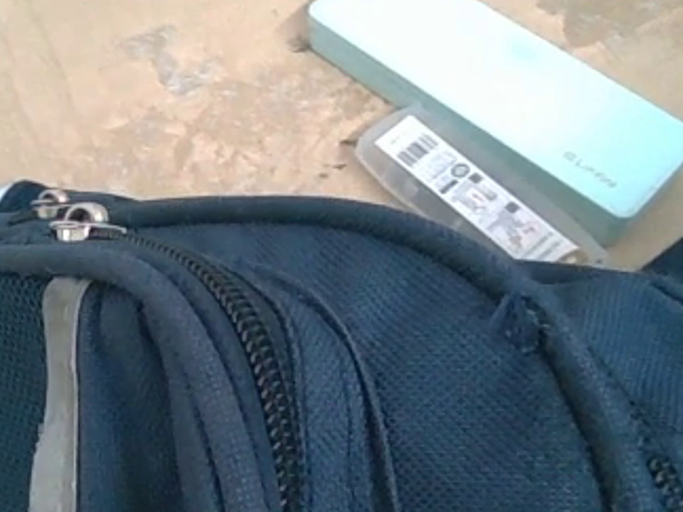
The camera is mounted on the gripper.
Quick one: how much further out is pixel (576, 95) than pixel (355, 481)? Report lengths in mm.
About 306 millimetres.

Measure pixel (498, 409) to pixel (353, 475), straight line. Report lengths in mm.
About 24 millimetres.

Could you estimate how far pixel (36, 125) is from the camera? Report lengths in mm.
About 434 millimetres.

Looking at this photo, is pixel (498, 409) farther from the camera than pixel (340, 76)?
No.

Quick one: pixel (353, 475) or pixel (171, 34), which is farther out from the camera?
Pixel (171, 34).

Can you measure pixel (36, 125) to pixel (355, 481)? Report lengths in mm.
About 379 millimetres.

